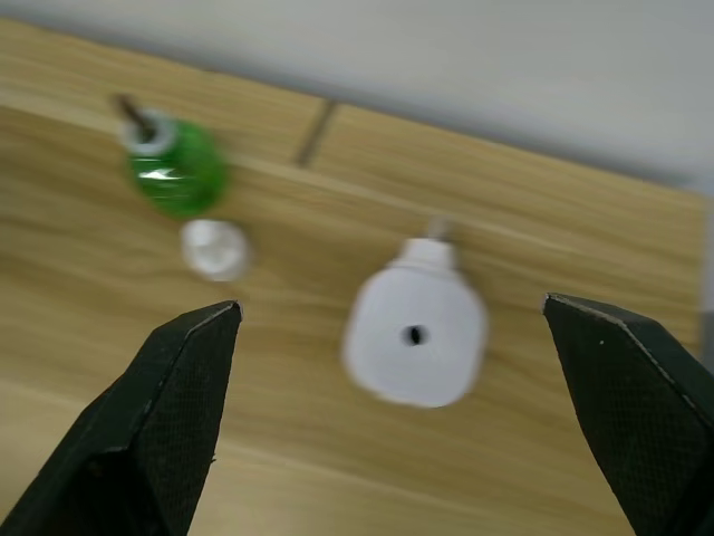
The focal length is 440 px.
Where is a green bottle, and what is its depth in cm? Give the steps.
Position in the image: (180, 172)
Endpoints: (127, 148), (225, 186)
Span in pixels = sqrt((225 - 127)^2 + (186 - 148)^2) = 105 px
Real span: about 5.1 cm
Depth = focal length * real span / span in pixels = 440 * 5.1 / 105 = 21.4 cm
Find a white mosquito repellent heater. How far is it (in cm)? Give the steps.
Position in the image: (417, 326)
Endpoints: (383, 270), (448, 404)
Span in pixels = sqrt((448 - 383)^2 + (404 - 270)^2) = 149 px
Real span: about 6.5 cm
Depth = focal length * real span / span in pixels = 440 * 6.5 / 149 = 19.2 cm
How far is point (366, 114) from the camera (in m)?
0.256
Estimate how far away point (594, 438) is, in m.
0.079
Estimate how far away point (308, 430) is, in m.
0.214
